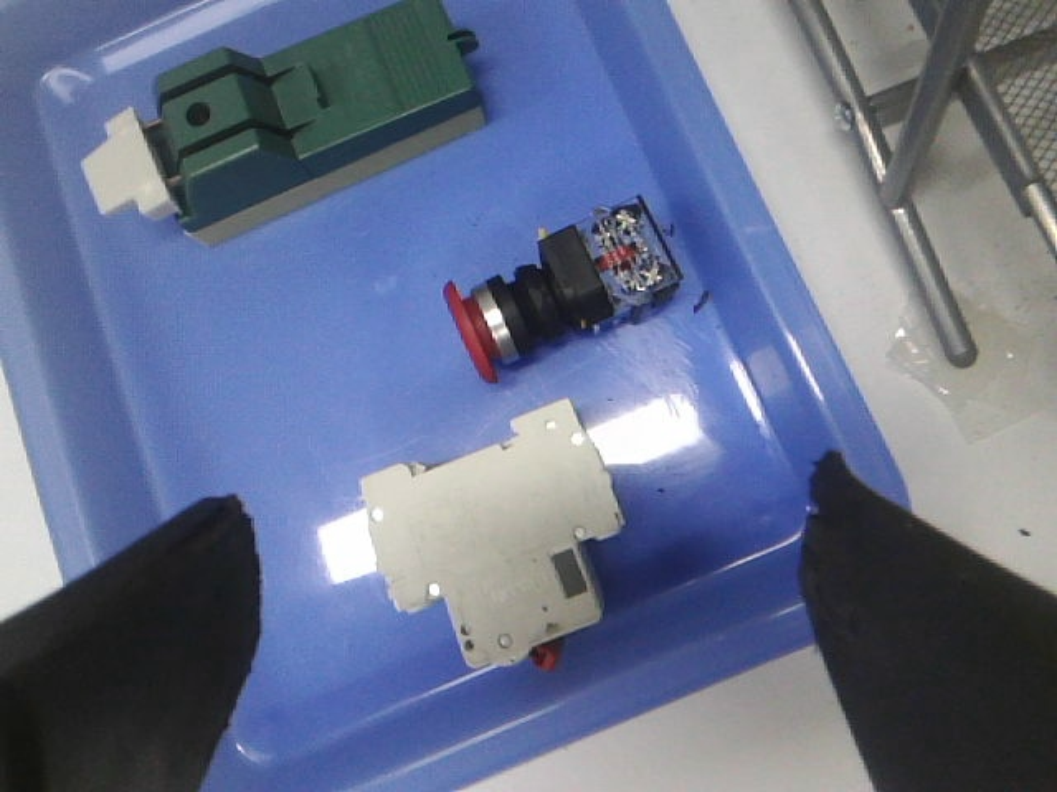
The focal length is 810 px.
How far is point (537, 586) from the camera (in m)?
0.246
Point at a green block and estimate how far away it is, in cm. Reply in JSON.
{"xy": [316, 108], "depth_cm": 28.6}
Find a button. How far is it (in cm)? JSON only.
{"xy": [562, 297], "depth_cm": 26.6}
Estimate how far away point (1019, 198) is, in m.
0.219
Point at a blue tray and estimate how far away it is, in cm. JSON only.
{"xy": [99, 414], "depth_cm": 29.7}
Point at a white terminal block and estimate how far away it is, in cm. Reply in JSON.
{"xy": [497, 553], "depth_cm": 24.9}
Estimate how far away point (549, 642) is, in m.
0.253
